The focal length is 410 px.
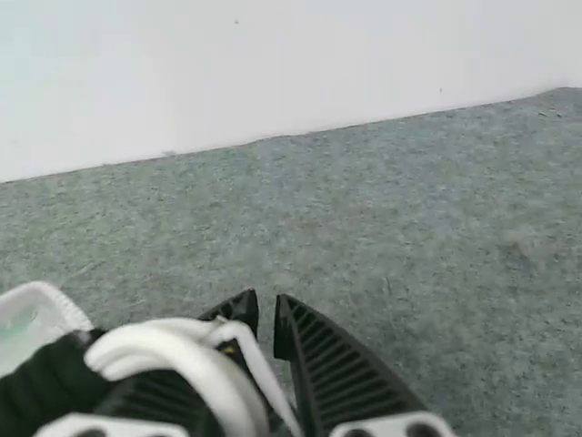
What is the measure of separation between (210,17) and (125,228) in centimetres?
22.2

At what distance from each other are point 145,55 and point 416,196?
298mm

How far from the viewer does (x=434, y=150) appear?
1.408ft

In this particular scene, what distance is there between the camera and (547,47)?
0.47m

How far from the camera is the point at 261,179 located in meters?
0.44

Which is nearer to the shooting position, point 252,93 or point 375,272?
point 375,272

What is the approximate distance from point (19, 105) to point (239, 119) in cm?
22.6

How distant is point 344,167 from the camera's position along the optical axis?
16.94 inches

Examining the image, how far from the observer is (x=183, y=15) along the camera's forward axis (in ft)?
1.26

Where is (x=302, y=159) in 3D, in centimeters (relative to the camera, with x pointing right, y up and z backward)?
(0.3, 6.5, -44.8)

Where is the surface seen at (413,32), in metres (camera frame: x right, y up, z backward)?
(0.119, 0.195, -0.430)

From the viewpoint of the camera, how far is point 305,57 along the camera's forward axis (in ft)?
1.39

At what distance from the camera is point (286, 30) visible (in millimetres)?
401

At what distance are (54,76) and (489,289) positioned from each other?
44.3cm

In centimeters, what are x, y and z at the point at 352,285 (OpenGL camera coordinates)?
(4.3, -5.3, -33.0)

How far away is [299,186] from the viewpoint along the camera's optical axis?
420mm

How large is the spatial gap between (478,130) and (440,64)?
0.09 meters

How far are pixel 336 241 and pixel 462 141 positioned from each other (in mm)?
189

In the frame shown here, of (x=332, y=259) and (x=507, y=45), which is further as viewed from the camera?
(x=507, y=45)

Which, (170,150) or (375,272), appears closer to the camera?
(375,272)

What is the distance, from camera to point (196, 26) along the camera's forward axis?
392 mm
